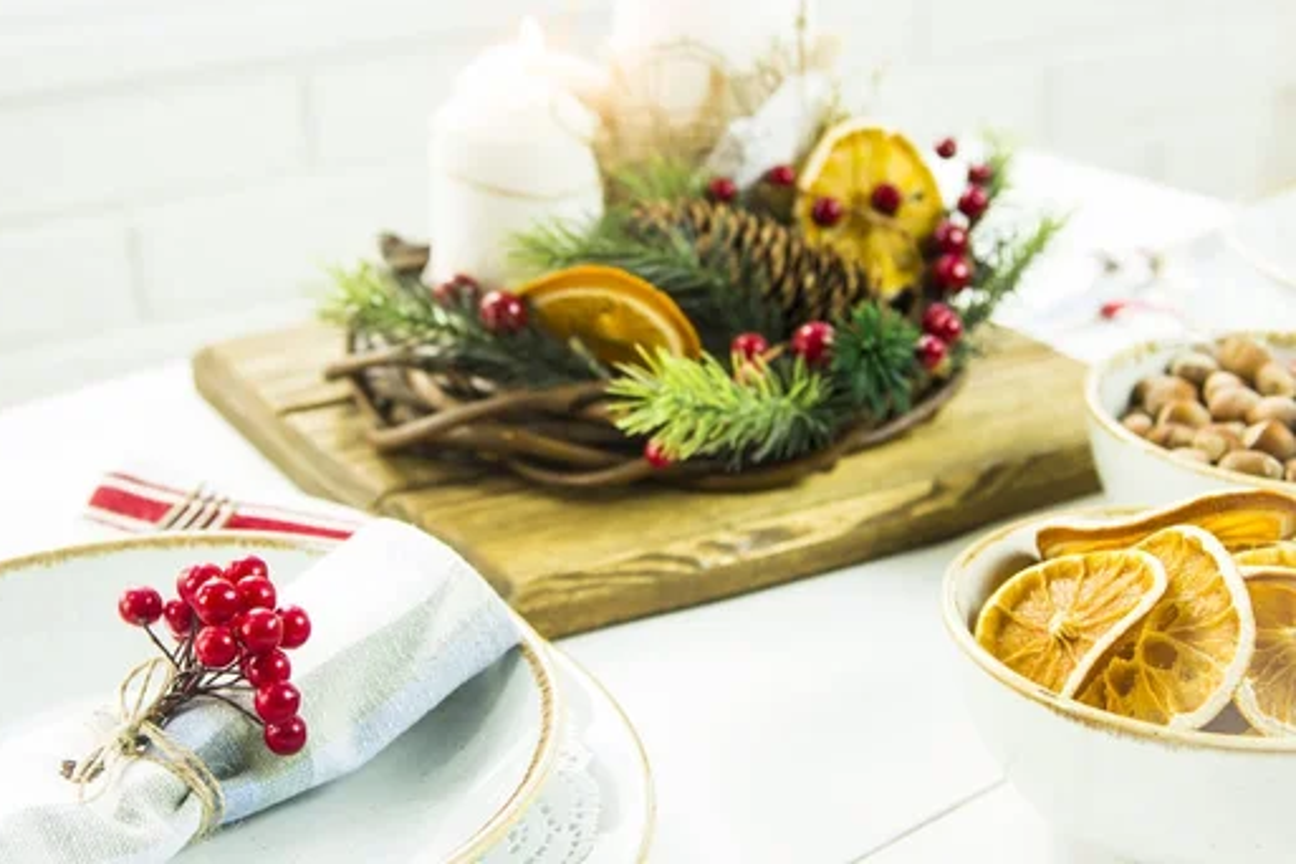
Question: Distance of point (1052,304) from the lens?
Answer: 1.091 metres

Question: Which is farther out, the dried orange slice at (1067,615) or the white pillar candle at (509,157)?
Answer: the white pillar candle

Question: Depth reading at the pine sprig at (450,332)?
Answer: 0.952 metres

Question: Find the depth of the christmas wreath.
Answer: 0.964 metres

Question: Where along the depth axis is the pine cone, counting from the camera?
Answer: 0.946 metres

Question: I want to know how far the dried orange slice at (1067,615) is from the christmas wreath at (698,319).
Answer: 0.267 metres

